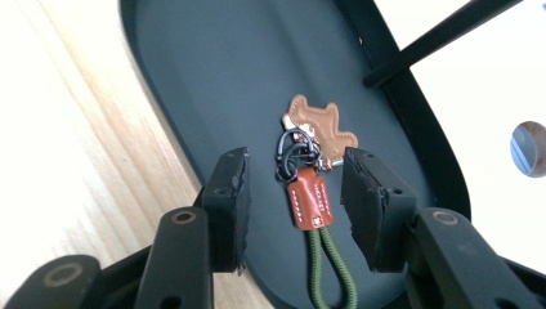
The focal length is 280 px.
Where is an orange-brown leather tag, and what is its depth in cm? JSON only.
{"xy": [308, 192], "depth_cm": 18.9}
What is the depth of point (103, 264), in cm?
16.9
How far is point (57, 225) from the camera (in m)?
0.167
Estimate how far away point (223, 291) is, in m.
0.180
